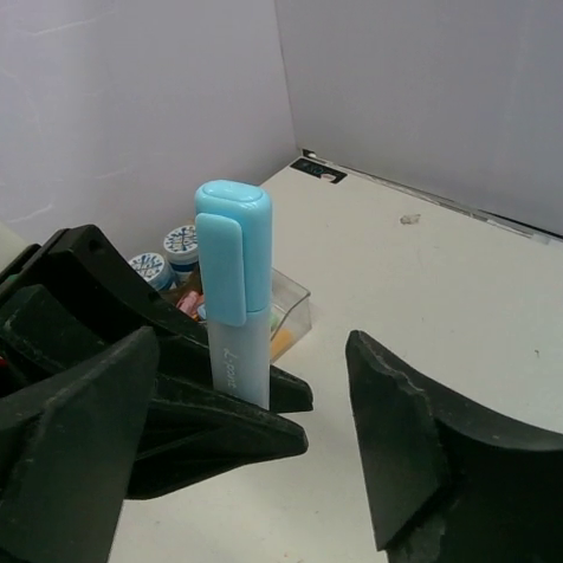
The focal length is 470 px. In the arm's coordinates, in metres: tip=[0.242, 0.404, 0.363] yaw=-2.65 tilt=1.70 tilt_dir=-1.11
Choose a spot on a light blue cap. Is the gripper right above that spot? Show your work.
Light blue cap: at (234, 212)
Going straight down, the gripper lands at: (276, 419)
Gap right in the picture: about 0.005 m, ignoring height (the point only appears left of the landing spot because of the viewpoint)
Gap up in the picture: about 0.011 m
Picture right, in the arm's axes = (cos(yaw), sin(yaw)) = (cos(-2.65), sin(-2.65)) = (-0.882, -0.472)
Picture up, in the arm's axes = (-sin(yaw), cos(yaw)) = (0.472, -0.882)
Move = gap right * picture right + gap up * picture up = 0.005 * (-0.882, -0.472) + 0.011 * (0.472, -0.882) = (0.001, -0.012) m
Goal = tip + move = (0.242, 0.404) + (0.001, -0.012) = (0.243, 0.392) m
Length of the move = sqrt(0.001^2 + (-0.012)^2) = 0.012 m
Lined up (within 0.02 m)? 0.012 < 0.02, so yes
